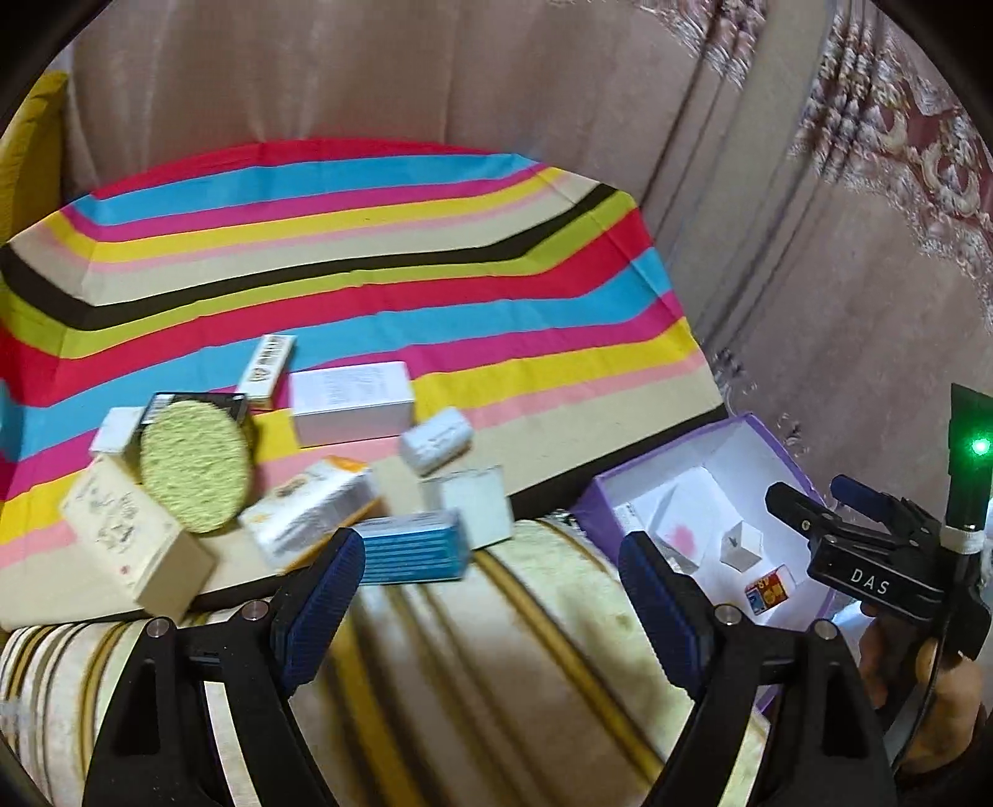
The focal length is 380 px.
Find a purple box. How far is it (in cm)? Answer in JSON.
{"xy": [763, 435], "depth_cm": 39.1}
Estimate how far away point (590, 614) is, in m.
0.160
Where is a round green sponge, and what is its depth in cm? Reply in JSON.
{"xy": [196, 465], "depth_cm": 16.9}
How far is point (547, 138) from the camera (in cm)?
56.0
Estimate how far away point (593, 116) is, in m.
0.498
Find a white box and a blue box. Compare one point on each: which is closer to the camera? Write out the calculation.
White box: at (350, 400), depth ≈ 23.3 cm
Blue box: at (413, 546), depth ≈ 16.8 cm
Depths: 16.8 < 23.3
Answer: blue box
